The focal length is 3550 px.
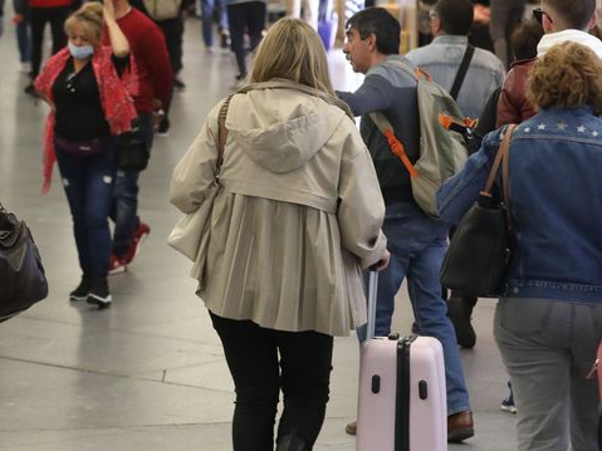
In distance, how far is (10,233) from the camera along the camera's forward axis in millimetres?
10403

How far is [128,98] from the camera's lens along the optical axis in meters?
18.7

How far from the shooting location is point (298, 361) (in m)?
10.6

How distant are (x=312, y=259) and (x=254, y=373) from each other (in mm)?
512

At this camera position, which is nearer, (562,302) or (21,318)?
(562,302)

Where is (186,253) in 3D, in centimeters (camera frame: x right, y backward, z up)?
(-34, -1069, -8)

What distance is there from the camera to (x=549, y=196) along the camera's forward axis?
32.2 feet

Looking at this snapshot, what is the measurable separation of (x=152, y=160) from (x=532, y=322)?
1823 centimetres

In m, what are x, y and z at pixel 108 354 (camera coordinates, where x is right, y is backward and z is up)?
(-0.93, -17.10, -0.62)

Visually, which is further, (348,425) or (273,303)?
(348,425)

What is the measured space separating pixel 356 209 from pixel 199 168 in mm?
522

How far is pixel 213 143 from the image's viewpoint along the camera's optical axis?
1054 cm

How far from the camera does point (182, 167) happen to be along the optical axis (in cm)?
1059

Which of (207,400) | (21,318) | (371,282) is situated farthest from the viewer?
(21,318)

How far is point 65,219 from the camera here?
936 inches

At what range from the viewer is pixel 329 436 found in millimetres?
14046

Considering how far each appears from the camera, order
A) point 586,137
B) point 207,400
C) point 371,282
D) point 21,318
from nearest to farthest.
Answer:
point 586,137 < point 371,282 < point 207,400 < point 21,318

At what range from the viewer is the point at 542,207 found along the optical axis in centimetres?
983

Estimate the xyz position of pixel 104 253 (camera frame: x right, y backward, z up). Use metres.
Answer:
(-1.05, -19.00, -0.15)

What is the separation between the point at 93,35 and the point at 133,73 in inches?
53.8

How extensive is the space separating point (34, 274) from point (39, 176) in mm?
16589

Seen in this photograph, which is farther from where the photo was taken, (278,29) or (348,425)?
(348,425)

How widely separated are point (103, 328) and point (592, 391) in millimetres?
8313
